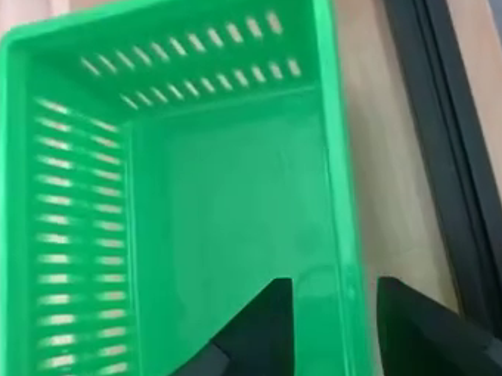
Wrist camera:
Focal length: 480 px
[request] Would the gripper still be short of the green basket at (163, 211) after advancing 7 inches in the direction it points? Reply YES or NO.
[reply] NO
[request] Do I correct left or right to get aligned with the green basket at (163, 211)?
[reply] Hmm, left.
